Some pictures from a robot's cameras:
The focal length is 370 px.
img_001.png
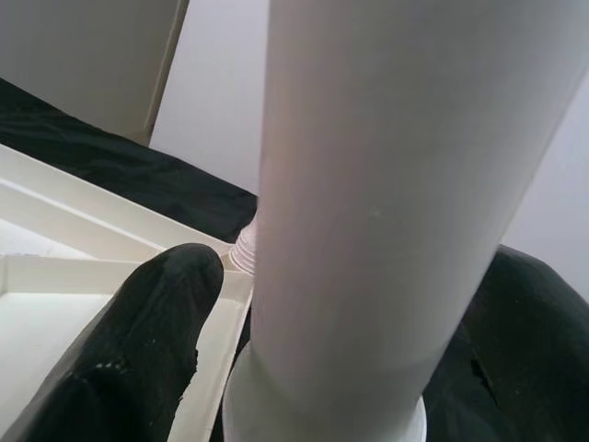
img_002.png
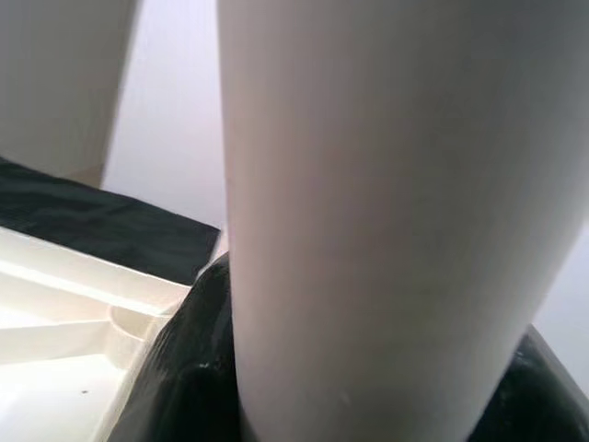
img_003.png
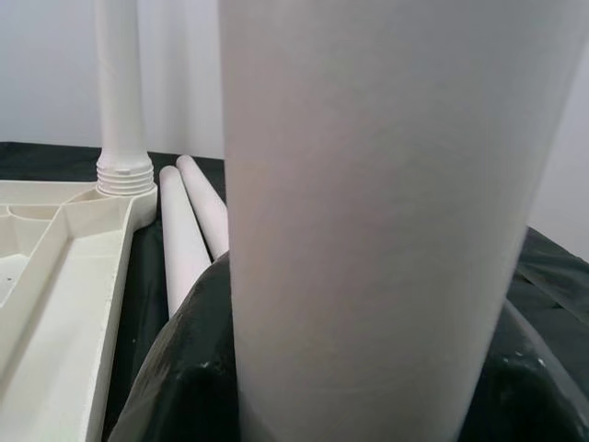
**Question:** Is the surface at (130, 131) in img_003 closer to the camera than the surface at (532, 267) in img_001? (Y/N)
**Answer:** N

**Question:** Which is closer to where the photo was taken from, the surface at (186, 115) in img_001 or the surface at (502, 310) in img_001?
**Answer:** the surface at (502, 310) in img_001

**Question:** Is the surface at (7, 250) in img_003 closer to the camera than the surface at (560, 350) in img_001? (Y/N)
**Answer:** N

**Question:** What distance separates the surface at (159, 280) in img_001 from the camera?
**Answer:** 74mm

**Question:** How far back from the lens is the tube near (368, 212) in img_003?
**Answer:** 50mm

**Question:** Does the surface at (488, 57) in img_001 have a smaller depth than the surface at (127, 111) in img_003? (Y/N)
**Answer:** Y

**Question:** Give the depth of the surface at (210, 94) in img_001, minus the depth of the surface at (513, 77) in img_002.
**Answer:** 449mm

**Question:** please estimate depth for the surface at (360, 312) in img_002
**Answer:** 55mm

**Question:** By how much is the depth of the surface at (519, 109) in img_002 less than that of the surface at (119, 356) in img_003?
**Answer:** 170mm

